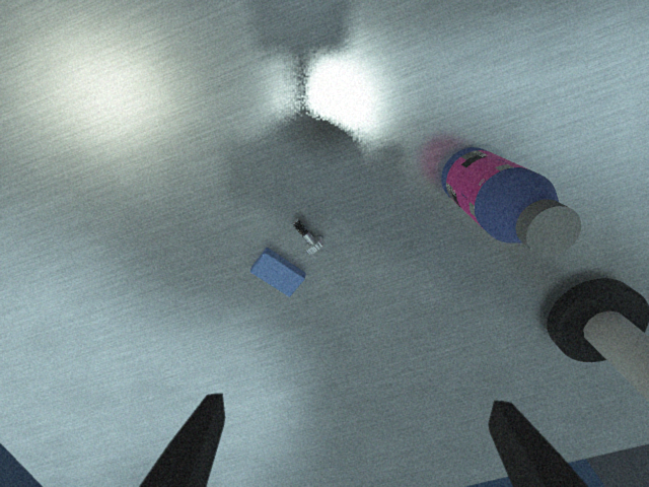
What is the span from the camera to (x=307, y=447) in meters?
0.470

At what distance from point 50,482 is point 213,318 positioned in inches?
13.47

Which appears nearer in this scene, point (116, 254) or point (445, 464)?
point (116, 254)

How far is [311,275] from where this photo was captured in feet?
1.231

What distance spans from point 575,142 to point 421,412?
1.060 ft

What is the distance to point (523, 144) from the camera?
32.7 centimetres

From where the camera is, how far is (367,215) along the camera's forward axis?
1.153 ft

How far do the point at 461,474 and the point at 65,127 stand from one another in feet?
1.895

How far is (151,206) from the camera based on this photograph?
0.346 m

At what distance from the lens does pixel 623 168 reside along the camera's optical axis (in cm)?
33.6

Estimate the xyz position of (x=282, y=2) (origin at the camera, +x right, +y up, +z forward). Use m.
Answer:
(-0.031, 0.178, 0.285)

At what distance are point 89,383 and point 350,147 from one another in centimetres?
38.1

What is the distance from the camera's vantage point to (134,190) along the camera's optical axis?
13.39 inches

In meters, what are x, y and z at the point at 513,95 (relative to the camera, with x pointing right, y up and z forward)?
(0.153, 0.120, 0.312)

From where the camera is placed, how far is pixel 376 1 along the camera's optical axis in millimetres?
285

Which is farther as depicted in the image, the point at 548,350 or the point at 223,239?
the point at 548,350

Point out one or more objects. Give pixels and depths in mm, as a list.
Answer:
- bottle (510, 201): 234 mm
- bolt (308, 237): 345 mm
- block (278, 272): 359 mm

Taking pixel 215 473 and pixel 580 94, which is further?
pixel 215 473
